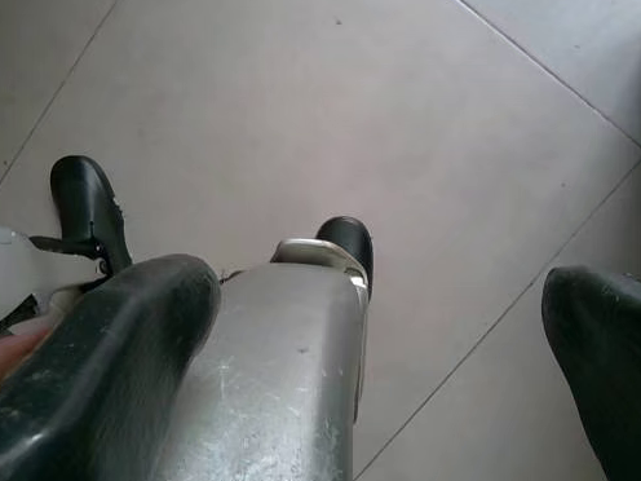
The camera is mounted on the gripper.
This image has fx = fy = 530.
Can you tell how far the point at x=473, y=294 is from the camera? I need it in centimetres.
62.3 cm
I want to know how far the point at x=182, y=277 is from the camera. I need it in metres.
0.089 m
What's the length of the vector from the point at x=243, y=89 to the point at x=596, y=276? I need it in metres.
0.577 m
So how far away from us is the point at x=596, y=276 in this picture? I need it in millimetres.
88 mm
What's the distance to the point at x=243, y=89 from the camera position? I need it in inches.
24.3 in
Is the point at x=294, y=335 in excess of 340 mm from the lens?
No
